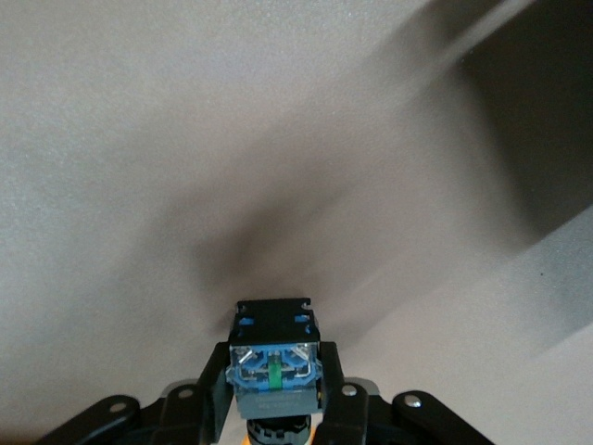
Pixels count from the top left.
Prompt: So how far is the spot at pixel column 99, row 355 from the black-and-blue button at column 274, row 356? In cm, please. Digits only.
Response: 8.2

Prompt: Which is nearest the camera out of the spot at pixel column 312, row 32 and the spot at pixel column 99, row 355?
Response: spot at pixel column 312, row 32

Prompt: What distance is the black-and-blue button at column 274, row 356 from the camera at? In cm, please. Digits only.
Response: 13.2

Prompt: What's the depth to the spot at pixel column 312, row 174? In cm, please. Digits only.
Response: 13.8

